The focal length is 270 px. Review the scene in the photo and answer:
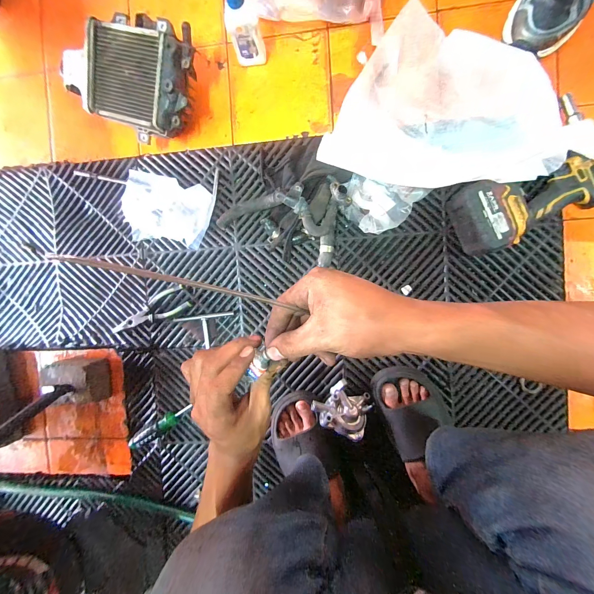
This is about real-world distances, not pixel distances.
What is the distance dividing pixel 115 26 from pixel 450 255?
0.714 meters

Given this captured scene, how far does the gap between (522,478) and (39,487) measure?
93.1 centimetres

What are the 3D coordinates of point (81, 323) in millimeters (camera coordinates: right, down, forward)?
(-471, 58, 591)

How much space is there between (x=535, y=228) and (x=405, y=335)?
0.500m

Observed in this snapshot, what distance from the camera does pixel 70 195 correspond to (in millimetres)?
589

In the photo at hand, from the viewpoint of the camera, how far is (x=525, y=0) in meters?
0.442

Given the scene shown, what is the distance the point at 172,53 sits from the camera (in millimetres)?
446

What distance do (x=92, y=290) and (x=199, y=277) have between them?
24.2cm

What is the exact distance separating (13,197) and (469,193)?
0.927 meters

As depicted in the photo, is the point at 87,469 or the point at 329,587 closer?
the point at 329,587

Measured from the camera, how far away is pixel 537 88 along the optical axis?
1.486 ft

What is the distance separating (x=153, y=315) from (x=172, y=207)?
228 millimetres

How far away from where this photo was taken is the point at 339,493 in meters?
0.469

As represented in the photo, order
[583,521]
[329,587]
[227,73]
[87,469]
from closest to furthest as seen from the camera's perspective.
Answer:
[583,521]
[329,587]
[227,73]
[87,469]

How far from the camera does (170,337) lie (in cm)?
57.6

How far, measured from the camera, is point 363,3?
0.504m

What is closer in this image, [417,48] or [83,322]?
[417,48]

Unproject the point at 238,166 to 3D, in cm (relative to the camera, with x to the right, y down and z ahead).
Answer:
(-11.9, -26.4, 54.8)

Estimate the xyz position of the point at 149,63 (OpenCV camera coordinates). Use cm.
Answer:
(-25.3, -40.0, 46.5)

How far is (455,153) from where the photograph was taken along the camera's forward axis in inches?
19.67

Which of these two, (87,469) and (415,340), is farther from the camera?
(87,469)

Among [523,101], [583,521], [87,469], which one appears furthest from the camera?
[87,469]

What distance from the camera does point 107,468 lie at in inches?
23.62
